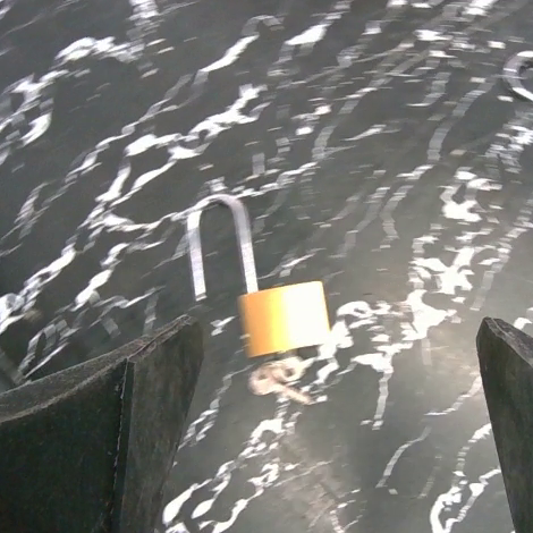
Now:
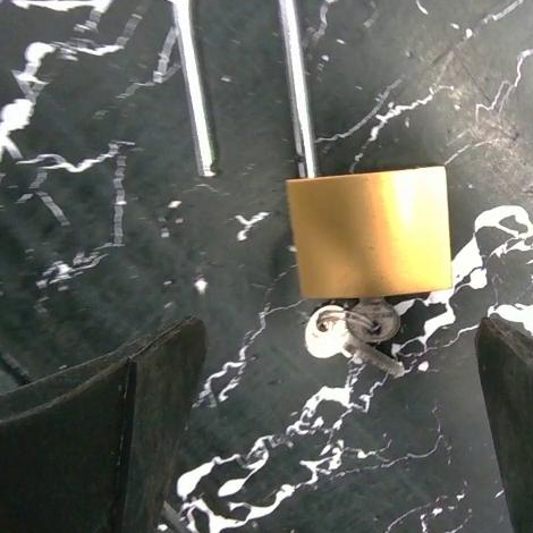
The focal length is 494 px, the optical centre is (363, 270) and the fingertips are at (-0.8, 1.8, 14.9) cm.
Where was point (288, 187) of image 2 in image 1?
[241, 299]
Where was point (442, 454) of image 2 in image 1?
[339, 459]
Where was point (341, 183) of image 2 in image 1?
[269, 293]
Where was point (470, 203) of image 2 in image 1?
[336, 302]
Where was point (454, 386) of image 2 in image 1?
[341, 409]
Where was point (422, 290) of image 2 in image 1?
[317, 344]
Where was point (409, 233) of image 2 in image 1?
[306, 312]
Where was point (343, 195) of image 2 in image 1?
[270, 298]
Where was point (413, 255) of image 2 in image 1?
[309, 324]
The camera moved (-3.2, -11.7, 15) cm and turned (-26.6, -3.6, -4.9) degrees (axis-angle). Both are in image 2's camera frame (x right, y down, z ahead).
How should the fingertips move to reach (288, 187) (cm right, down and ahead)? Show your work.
Same point in image 1: (241, 299)
Lens distortion: small
With the camera's turn undone = (241, 299) rotated by (26.6, 3.6, 4.9) degrees = (273, 49)
Disparity in y = 49 - 187 = -138 px
Pixels from centre = 49 - 270 = -221 px
Depth = (focal length * move down - pixels from centre * move ahead) / disparity = (494 * (-11.7) - (-221) * 15) / (-138) = (-5779.8 - (-3315)) / (-138) = -2464.8 / (-138) = 17.9 cm
Right of the camera = (x - centre x) * depth / focal length = (288 - 363) * 17.9 / 494 = -2.7 cm
Down from the camera = (y - centre y) * depth / focal length = (187 - 270) * 17.9 / 494 = -3.0 cm
Offset = (right, down, depth) - fingertips = (-2.7, -3.0, 17.9) - (-0.8, 1.8, 14.9) = (-1.9, -4.8, 3.0) cm
Is that point where the fingertips would close? no
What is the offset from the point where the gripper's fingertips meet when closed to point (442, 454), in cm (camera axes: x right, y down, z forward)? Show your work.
Same point in image 1: (339, 459)
Lens distortion: small
With the camera's turn undone = (339, 459) rotated by (26.6, 3.6, 4.9) degrees = (366, 220)
Disparity in y = 220 - 454 = -234 px
Pixels from centre = 220 - 270 = -50 px
Depth = (focal length * move down - pixels from centre * move ahead) / disparity = (494 * (-11.7) - (-50) * 15) / (-234) = (-5779.8 - (-750)) / (-234) = -5029.8 / (-234) = 21.5 cm
Right of the camera = (x - centre x) * depth / focal length = (442 - 363) * 21.5 / 494 = 3.4 cm
Down from the camera = (y - centre y) * depth / focal length = (454 - 270) * 21.5 / 494 = 8.0 cm
Offset = (right, down, depth) - fingertips = (3.4, 8.0, 21.5) - (-0.8, 1.8, 14.9) = (4.2, 6.2, 6.6) cm
Is that point where the fingertips would close? no
